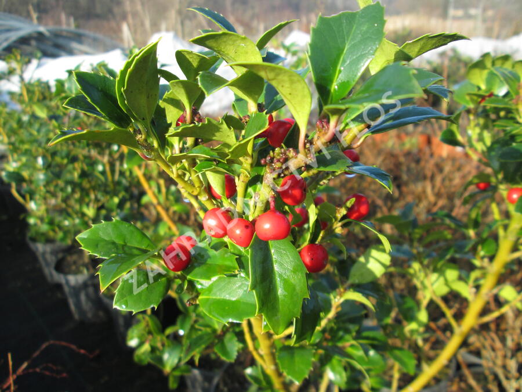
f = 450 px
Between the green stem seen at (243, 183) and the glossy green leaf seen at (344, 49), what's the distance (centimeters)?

It comes to 4.9 centimeters.

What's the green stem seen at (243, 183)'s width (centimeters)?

Maybe 0.3 centimeters.

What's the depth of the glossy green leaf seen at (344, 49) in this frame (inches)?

4.8 inches.

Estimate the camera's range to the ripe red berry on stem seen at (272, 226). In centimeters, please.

Roughly 12.7 centimeters from the viewpoint.

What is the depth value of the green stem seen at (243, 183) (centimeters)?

The camera is 14.0 centimeters from the green stem seen at (243, 183).

